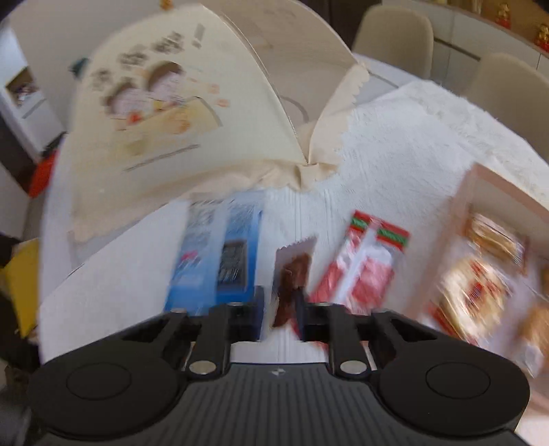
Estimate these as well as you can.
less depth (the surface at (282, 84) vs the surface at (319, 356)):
The surface at (319, 356)
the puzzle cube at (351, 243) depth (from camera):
Not found
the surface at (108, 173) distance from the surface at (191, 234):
18.0 cm
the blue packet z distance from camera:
24.4 cm
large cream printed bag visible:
Yep
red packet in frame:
Yep
